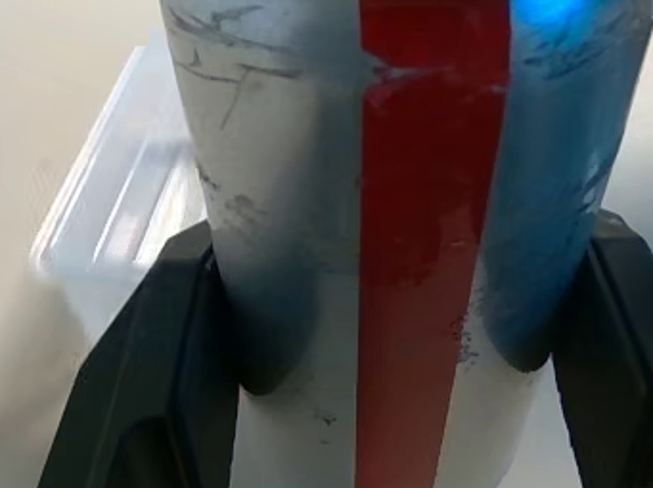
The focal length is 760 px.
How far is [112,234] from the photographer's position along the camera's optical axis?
22.7cm

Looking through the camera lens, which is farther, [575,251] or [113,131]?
[113,131]

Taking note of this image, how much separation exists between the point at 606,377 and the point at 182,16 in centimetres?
6.2

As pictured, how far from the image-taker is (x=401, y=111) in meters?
0.07

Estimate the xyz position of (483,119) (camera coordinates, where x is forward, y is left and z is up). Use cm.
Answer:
(6.7, -1.4, 1.1)

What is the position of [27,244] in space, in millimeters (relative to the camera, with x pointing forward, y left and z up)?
(225, 88, 0)

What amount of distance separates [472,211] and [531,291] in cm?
2.0

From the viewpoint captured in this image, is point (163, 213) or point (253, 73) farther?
point (163, 213)

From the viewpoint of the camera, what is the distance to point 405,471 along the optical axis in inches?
4.22

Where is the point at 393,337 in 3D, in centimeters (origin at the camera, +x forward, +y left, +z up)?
(8.7, -0.8, -1.1)

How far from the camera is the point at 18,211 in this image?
233 mm

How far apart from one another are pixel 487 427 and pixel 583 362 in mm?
18

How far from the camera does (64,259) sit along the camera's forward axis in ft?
0.72

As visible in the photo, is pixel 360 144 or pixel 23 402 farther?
pixel 23 402

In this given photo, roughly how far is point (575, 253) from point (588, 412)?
20 mm

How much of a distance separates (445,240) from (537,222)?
11mm

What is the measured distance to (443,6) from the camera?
0.06 metres

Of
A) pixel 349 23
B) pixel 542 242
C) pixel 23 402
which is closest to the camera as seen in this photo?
pixel 349 23

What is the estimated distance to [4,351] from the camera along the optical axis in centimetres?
20.1

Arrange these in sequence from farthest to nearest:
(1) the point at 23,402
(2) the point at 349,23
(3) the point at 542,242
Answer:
1. (1) the point at 23,402
2. (3) the point at 542,242
3. (2) the point at 349,23

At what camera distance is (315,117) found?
67mm

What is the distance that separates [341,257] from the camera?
79 millimetres

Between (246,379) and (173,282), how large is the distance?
0.070 ft
